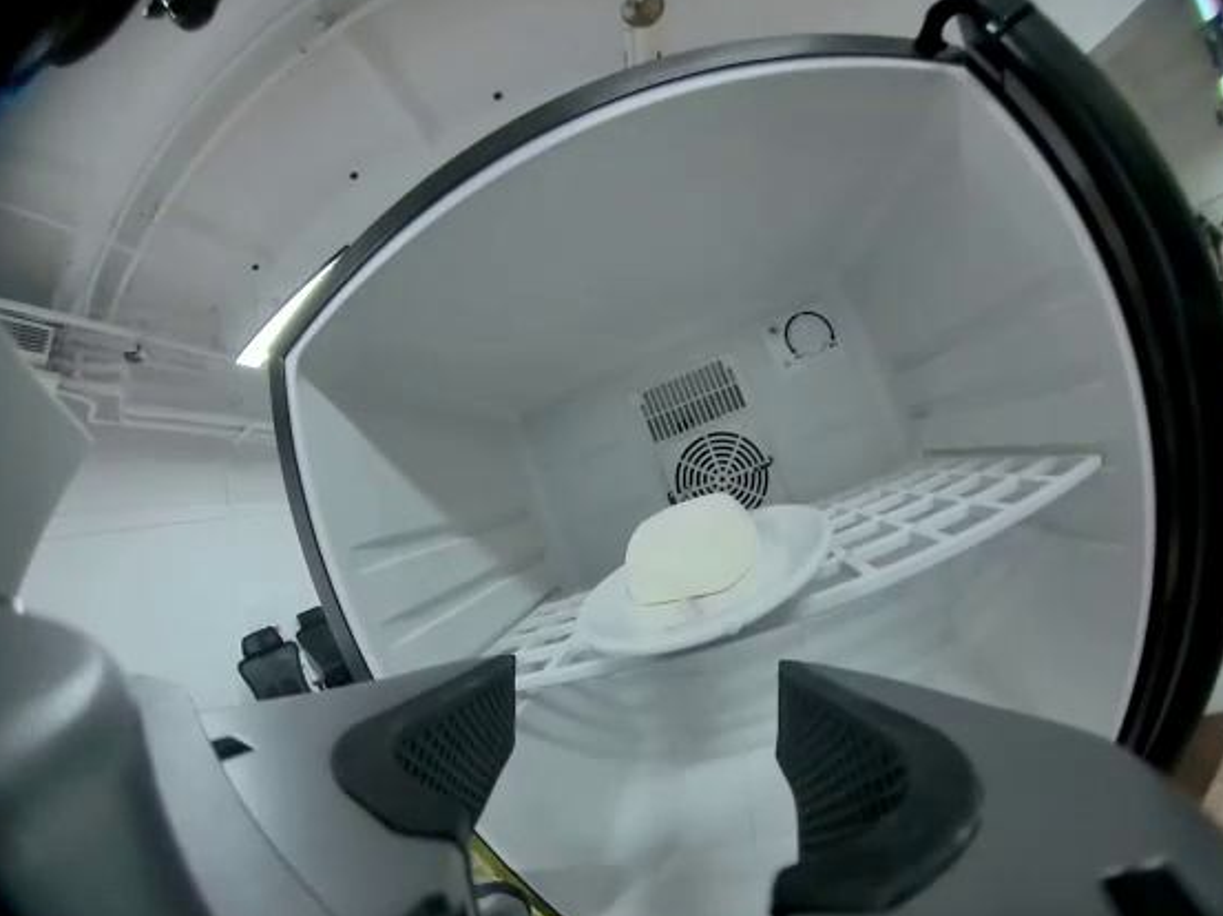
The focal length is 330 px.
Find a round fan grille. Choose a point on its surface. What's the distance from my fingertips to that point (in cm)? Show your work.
Where the fingertips would meet: pixel (626, 663), depth ≈ 10.7 cm
Round fan grille: pixel (722, 461), depth ≈ 28.3 cm
Forward = object depth - fingertip depth = 28.3 - 10.7 = 17.6 cm
Right of the fingertips ≈ 7.1 cm
Down from the fingertips ≈ -9.2 cm
Straight-line distance = √(forward² + right² + down²) = √(17.6² + 7.1² + (-9.2)²) = 21.1 cm
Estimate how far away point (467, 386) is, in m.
0.22
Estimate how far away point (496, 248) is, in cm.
12.1
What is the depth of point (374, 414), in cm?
16.3
